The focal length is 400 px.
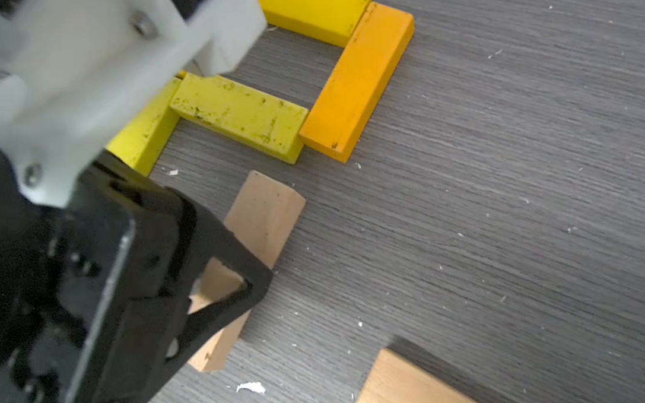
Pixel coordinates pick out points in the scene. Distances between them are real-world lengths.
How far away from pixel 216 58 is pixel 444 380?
162mm

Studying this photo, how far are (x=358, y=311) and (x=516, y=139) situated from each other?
12.3 cm

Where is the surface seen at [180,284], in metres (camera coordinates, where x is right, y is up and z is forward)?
(-0.042, -0.024, 0.127)

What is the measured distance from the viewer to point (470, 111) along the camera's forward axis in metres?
0.222

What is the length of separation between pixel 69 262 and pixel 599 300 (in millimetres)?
207

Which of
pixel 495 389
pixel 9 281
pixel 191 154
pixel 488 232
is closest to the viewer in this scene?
pixel 9 281

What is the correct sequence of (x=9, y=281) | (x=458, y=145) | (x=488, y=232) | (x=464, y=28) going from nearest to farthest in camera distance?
1. (x=9, y=281)
2. (x=488, y=232)
3. (x=458, y=145)
4. (x=464, y=28)

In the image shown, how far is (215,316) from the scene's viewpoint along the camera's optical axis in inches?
6.37

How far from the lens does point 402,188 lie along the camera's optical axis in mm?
221

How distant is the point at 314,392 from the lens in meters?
0.203

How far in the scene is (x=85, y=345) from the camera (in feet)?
0.342

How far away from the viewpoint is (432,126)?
0.744ft

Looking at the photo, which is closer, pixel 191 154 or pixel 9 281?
pixel 9 281

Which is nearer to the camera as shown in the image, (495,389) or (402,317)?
(495,389)

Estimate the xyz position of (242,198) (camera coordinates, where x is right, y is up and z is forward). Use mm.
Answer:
(-40, 1, 214)

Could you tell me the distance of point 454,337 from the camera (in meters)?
0.189

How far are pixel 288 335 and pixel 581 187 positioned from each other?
0.171m

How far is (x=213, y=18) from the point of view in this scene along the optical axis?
0.423 feet

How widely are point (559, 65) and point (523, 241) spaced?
3.90 inches

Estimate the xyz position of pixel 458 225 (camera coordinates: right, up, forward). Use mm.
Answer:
(73, -12, 204)

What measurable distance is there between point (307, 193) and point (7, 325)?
15.3 cm

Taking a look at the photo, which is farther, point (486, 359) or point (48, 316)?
point (486, 359)

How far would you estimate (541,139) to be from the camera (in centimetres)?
20.4
